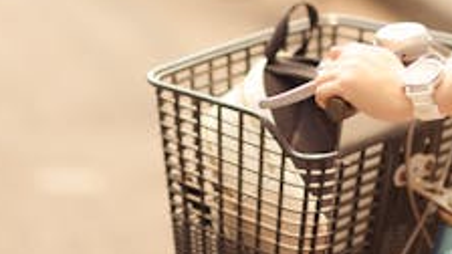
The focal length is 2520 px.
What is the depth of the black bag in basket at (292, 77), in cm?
301.8
